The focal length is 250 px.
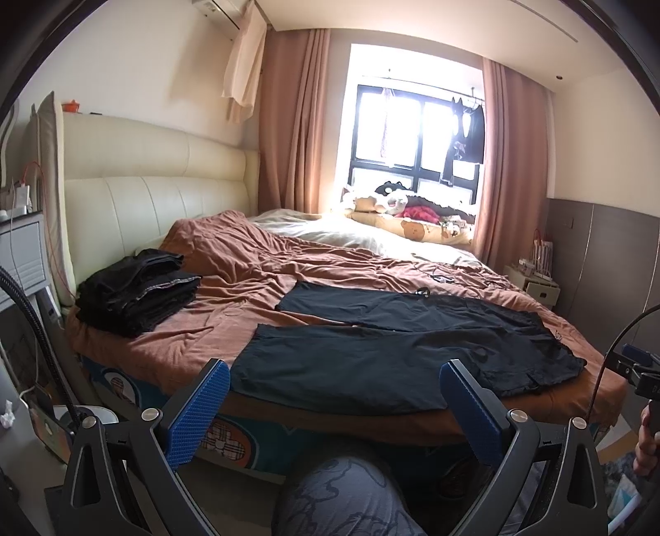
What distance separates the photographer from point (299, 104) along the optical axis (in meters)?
1.515

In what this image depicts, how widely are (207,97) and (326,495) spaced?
1.689 m

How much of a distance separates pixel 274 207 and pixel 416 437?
1.802m

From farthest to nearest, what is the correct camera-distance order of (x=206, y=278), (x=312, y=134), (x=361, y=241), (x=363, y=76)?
1. (x=363, y=76)
2. (x=312, y=134)
3. (x=361, y=241)
4. (x=206, y=278)

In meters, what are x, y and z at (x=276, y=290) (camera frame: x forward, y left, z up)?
(0.788, 0.171, -0.011)

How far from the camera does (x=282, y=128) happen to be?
1621 millimetres

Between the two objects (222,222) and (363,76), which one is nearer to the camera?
(222,222)

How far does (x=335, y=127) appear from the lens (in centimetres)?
169.1

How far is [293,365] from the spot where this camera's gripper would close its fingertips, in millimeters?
318

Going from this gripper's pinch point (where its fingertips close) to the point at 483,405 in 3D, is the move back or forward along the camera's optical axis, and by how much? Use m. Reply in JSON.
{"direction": "back", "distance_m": 0.054}

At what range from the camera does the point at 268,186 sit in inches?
70.37

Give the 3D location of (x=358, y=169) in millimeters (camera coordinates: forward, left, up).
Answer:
(2500, -294, 1249)

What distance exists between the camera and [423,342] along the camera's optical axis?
0.532m

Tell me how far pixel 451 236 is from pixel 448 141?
0.936 m

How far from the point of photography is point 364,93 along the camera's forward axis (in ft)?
6.935

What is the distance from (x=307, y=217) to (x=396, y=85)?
179.9 centimetres

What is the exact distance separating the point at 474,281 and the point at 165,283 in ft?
3.741

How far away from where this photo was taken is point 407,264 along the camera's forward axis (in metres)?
1.183

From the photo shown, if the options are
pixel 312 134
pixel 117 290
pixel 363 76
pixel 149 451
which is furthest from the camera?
pixel 363 76

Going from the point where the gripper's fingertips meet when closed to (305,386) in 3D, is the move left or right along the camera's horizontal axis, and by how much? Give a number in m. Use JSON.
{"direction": "left", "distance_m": 0.039}

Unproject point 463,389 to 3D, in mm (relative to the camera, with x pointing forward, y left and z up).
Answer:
(91, -57, -44)

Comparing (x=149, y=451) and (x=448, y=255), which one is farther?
(x=448, y=255)

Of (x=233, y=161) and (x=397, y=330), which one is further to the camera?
(x=233, y=161)

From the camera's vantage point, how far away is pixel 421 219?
1.927 metres

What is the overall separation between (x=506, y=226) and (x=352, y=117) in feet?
5.774

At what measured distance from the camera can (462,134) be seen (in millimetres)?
1780

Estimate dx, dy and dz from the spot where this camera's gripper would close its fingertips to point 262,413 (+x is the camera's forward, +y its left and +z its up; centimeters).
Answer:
(22.7, 10.8, -16.8)
